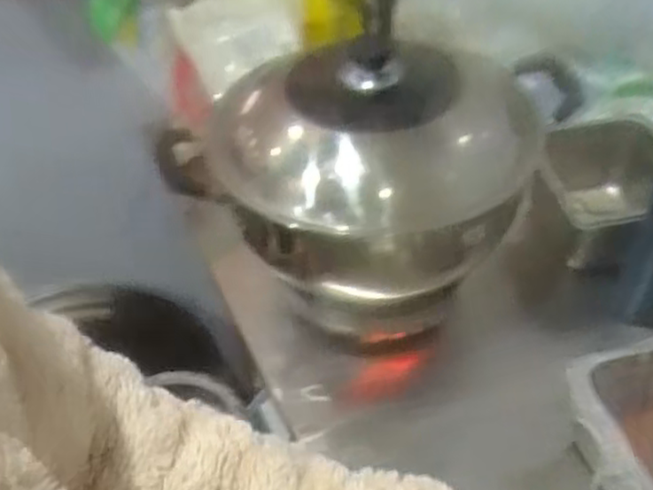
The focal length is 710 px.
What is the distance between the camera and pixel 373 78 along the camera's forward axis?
2.133 feet

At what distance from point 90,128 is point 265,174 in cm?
56.0

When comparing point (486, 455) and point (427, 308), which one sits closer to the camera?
point (427, 308)

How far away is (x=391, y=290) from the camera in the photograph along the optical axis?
2.176 feet

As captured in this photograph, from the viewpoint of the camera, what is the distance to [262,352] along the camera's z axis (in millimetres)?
795

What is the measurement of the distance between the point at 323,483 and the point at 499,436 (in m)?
0.549

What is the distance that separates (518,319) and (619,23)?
26.02 inches

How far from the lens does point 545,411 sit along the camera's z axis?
0.846 metres

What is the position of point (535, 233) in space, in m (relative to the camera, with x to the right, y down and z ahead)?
(0.265, -0.013, 0.907)

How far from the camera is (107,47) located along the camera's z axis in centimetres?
101.3

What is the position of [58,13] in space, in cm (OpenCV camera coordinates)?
(-37.0, -31.6, 101.2)

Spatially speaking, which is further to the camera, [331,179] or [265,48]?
[265,48]

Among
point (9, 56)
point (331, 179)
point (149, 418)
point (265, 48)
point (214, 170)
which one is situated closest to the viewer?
point (149, 418)

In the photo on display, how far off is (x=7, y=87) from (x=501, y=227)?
85.7 centimetres

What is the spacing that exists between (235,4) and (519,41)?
51.3 cm

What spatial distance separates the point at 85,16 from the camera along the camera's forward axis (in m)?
0.995

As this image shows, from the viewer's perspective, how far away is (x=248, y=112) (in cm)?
72.0

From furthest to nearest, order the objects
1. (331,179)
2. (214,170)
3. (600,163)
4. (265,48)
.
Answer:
(265,48)
(600,163)
(214,170)
(331,179)

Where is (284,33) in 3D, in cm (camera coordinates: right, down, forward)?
(-5.4, -26.9, 94.7)

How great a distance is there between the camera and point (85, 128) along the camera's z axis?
1130mm

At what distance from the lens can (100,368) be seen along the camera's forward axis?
37.4 centimetres

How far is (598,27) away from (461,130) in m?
0.723

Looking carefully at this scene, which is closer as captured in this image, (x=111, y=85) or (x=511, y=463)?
(x=511, y=463)
